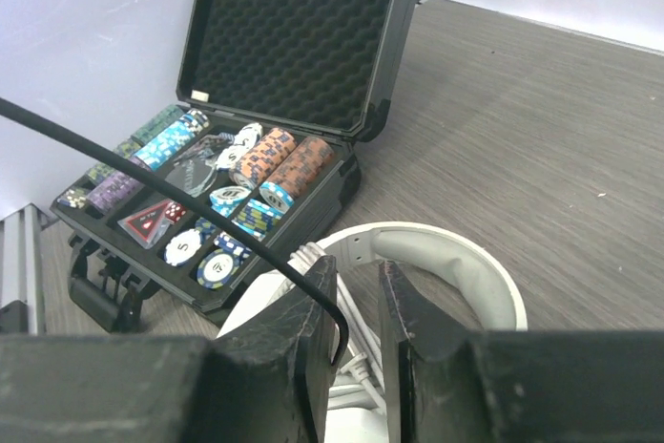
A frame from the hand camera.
gripper approach distance the case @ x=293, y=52	39 cm
the case left/right of gripper	left
